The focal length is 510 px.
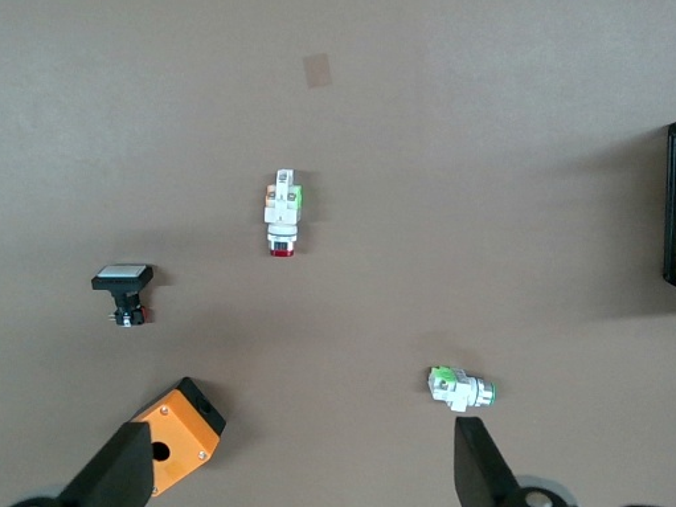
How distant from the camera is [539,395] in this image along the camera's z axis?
54.6 cm

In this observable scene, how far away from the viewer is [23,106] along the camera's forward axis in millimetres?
500

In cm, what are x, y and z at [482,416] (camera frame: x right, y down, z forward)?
(15.5, 17.4, 55.3)

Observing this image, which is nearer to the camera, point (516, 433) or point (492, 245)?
point (492, 245)

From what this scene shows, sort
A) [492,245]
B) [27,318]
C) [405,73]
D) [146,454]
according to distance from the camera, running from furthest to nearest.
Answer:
[27,318]
[492,245]
[405,73]
[146,454]

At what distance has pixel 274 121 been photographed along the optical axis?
0.494 metres

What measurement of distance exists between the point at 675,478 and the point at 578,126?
15.69 inches

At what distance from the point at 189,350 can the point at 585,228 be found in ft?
1.396

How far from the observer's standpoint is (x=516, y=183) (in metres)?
0.499

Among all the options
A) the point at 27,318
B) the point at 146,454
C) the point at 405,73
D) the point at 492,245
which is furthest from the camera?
the point at 27,318

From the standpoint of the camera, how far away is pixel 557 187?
1.636 ft

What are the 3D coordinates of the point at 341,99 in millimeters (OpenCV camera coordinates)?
(4, -147, 488)

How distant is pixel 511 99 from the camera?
18.99 inches

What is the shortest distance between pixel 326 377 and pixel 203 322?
143 millimetres

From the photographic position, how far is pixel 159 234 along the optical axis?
0.523 metres

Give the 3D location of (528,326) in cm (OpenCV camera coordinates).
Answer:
(19.7, 7.5, 53.0)

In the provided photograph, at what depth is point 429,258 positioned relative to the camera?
0.518m

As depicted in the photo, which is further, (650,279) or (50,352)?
(50,352)

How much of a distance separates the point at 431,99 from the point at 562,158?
0.140m

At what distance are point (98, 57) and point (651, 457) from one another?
706mm

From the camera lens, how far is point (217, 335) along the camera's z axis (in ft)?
1.785

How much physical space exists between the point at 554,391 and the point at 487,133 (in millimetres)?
280

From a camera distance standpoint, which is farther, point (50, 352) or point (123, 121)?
point (50, 352)
